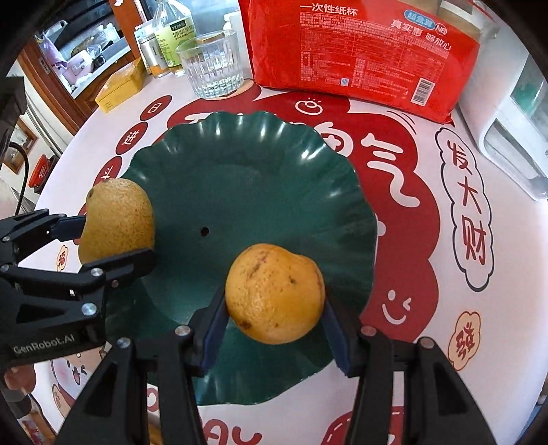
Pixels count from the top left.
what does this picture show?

A wrist or gripper camera view of black gripper fingers around a yellow-brown fruit on a dark green plate, on a table with a red and white patterned cloth.

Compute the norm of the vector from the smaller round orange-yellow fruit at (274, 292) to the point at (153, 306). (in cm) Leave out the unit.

11.3

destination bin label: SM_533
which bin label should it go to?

SM_533

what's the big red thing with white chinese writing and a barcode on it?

It's a red plastic package, and its printed label says it holds disposable cups.

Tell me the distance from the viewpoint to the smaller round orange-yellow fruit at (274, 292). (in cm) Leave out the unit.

8.9

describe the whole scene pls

Black gripper fingers reach over a dark green scalloped plate holding a round yellow-brown fruit, with a similar one by the gripper on the left. The plate sits on a white tablecloth with red cartoon prints and Chinese characters. Behind it are a clear glass, a can, a bottle, a small yellow box and a red package.

